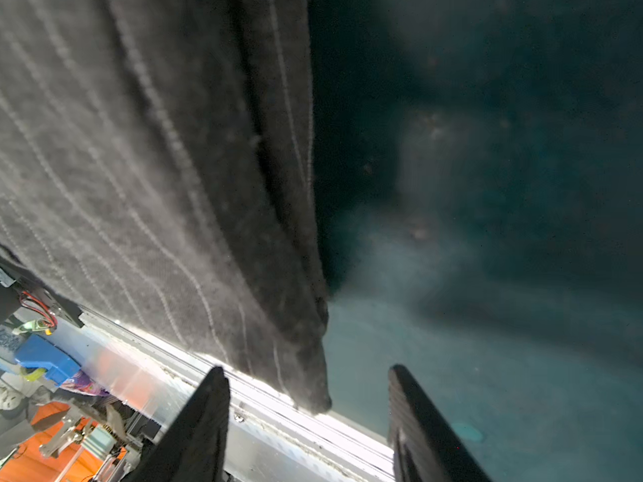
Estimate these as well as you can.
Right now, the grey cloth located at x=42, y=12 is 4 inches from the gripper tips.
